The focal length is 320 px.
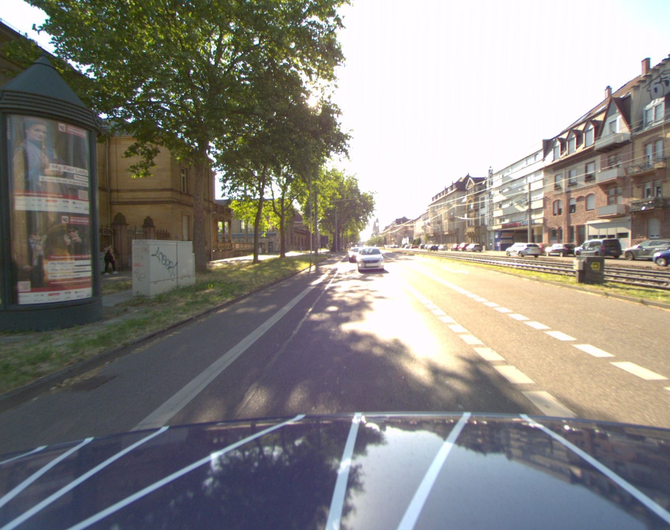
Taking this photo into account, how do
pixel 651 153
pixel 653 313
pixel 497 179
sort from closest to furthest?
pixel 653 313
pixel 651 153
pixel 497 179

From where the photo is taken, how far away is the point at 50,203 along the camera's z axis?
6.35 metres

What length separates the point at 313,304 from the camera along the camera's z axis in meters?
9.80

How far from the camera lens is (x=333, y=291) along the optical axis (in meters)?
12.6

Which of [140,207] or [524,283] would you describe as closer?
[524,283]

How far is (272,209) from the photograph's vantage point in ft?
122

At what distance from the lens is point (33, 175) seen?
20.3ft

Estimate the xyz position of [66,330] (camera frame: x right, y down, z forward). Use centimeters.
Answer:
(-506, 122, 658)

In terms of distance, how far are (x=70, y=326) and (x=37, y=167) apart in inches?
117

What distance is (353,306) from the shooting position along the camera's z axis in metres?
8.94

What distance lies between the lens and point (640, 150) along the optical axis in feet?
90.2

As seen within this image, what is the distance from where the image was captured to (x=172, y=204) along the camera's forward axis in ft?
80.5

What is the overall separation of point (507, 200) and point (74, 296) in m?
60.6

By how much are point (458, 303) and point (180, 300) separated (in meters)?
7.92

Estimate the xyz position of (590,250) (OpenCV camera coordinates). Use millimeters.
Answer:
(23813, -1338, 28092)

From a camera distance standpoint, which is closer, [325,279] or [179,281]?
[179,281]

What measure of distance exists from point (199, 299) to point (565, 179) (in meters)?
45.3

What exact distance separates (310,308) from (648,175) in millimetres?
35268

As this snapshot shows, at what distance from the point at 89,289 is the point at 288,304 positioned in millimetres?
4671

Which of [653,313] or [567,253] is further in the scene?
[567,253]

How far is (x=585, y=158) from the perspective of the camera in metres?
34.7

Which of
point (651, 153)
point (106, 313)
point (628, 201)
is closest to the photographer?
point (106, 313)

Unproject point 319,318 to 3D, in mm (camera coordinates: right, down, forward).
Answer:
(-340, 1273, 7824)
